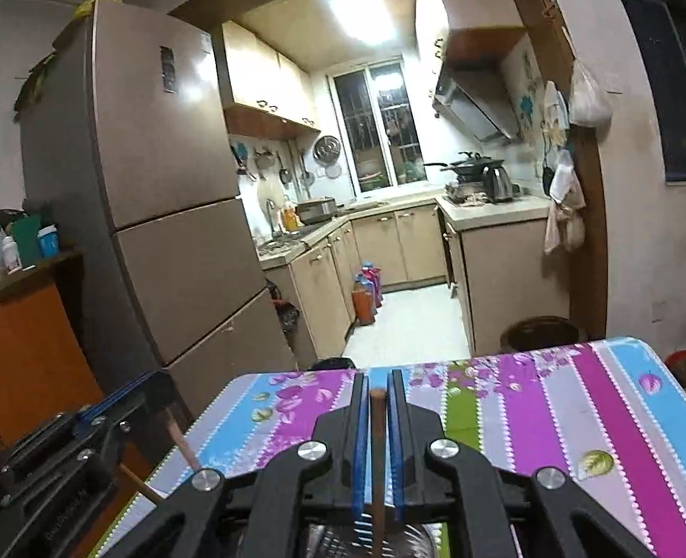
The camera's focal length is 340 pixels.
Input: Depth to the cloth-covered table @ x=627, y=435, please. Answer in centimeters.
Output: Approx. 25.8 centimeters.
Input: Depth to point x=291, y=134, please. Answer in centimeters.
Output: Approx. 295.5 centimeters.
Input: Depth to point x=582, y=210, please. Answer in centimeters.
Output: Approx. 109.0 centimeters.
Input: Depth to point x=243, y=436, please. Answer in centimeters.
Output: Approx. 47.9 centimeters.
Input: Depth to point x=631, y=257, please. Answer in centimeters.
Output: Approx. 100.6 centimeters.
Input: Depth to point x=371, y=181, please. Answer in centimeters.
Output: Approx. 338.2 centimeters.
